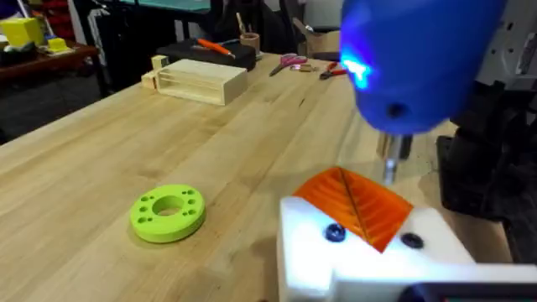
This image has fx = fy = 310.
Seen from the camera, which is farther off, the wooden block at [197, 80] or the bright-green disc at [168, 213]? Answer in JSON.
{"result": "wooden block"}
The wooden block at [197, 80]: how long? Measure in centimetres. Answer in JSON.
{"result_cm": 21.5}
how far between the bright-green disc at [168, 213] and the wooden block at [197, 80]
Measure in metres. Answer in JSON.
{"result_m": 0.382}
